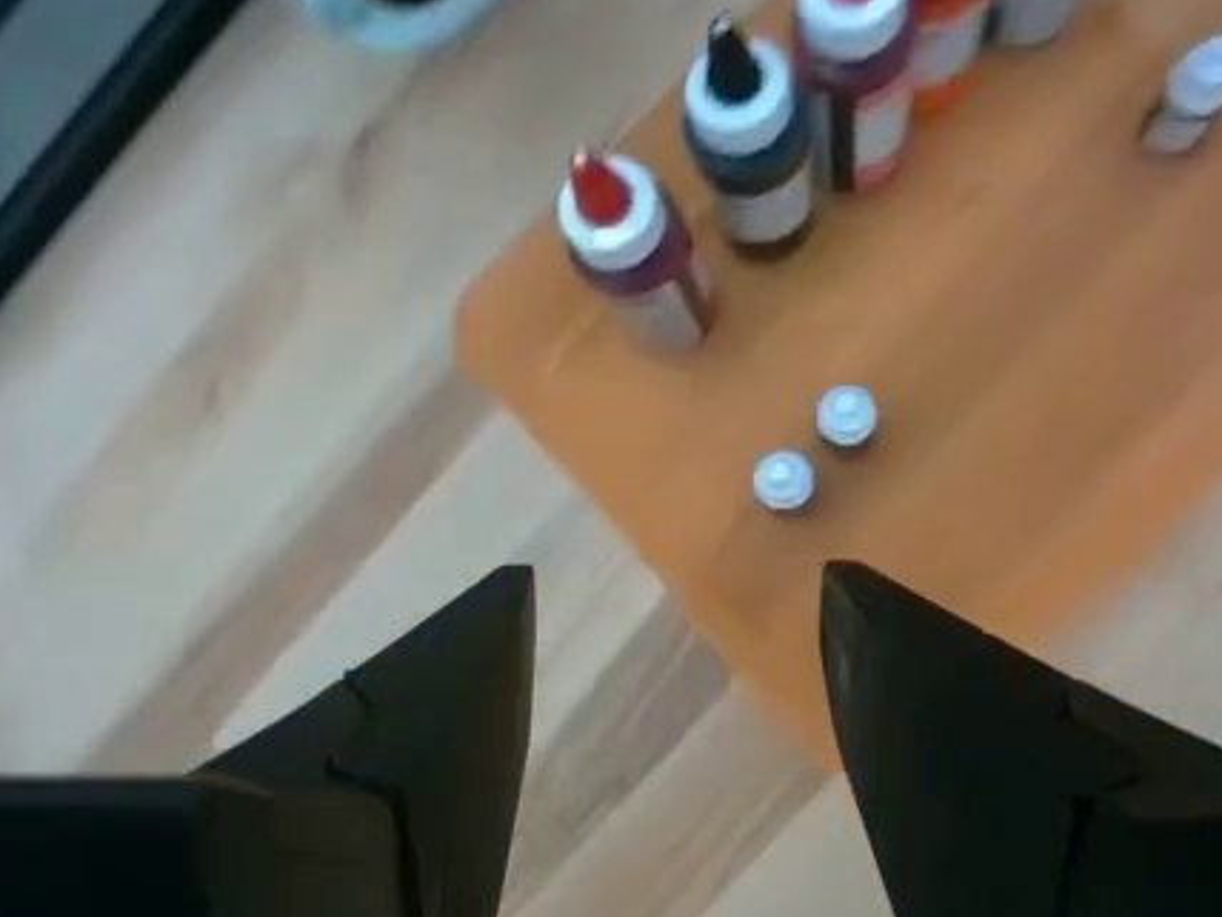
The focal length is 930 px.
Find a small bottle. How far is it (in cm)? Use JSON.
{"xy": [743, 124], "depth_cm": 24.2}
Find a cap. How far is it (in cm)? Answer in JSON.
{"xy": [780, 478], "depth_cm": 28.0}
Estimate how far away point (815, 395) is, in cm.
32.6
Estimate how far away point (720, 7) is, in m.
0.359
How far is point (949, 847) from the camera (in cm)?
7.4
